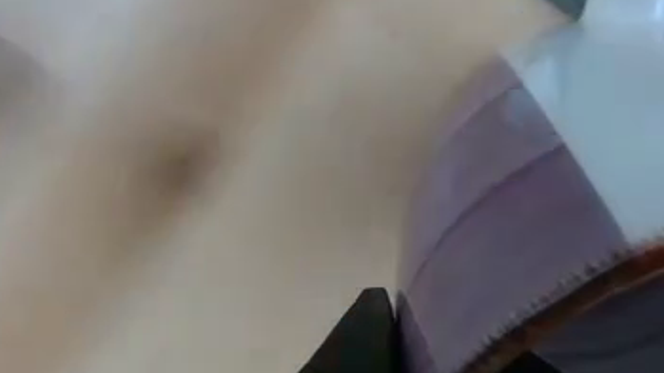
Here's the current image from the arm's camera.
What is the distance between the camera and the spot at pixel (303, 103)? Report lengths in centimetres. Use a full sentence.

The range from the camera to the spot at pixel (303, 103) is 16.5 cm.

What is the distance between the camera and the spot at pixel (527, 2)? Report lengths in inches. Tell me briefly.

The spot at pixel (527, 2) sits 6.7 in from the camera.

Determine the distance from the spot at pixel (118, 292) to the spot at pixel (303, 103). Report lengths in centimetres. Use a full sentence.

In the real scene, the spot at pixel (118, 292) and the spot at pixel (303, 103) are separated by 7.1 cm, point to point.

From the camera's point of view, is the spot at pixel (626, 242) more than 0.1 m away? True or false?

false

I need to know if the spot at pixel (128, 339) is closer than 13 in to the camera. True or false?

true

